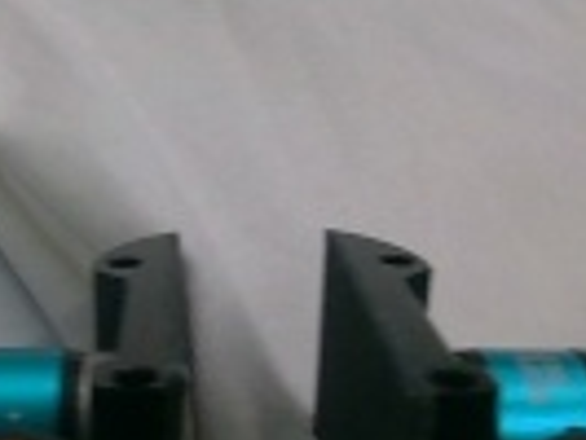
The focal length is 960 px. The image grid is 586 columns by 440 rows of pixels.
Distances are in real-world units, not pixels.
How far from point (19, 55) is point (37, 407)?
0.062m

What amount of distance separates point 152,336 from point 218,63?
0.271ft

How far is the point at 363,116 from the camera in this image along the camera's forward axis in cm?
16.1

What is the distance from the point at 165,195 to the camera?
0.115m

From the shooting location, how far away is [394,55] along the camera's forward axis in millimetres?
173

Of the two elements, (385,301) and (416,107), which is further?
(416,107)

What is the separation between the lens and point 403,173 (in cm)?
15.6

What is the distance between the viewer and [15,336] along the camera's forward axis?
4.49 inches

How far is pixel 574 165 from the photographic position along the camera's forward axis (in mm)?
173

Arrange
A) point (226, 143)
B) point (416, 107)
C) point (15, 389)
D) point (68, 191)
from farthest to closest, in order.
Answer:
point (416, 107)
point (226, 143)
point (68, 191)
point (15, 389)

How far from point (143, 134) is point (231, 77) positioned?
3.5 centimetres

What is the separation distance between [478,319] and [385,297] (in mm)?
53

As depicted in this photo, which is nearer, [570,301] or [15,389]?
[15,389]

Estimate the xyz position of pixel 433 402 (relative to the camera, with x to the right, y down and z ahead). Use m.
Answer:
(0.011, 0.014, 0.075)

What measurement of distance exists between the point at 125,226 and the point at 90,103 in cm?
2.1

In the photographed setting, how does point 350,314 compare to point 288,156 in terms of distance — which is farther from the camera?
point 288,156

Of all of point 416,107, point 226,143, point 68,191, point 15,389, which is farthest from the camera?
point 416,107

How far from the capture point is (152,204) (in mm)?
112

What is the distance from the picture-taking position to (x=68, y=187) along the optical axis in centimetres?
11.2

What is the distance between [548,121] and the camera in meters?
0.177

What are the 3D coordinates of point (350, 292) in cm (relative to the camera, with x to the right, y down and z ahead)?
(0.5, 0.7, 9.3)

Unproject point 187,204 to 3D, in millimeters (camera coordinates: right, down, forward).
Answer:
(-13, -2, 116)
